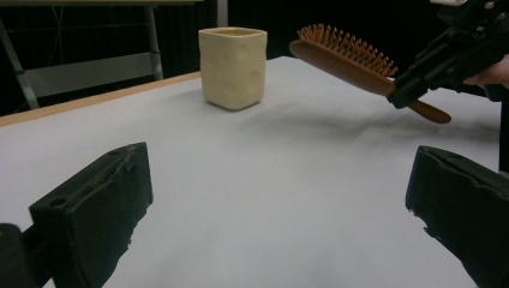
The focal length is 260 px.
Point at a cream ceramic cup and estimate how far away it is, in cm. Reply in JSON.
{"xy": [232, 45], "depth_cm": 34.7}
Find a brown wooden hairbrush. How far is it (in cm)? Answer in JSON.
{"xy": [325, 47], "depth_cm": 30.1}
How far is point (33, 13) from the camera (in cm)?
142.7
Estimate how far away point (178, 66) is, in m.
2.405
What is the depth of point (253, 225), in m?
0.209
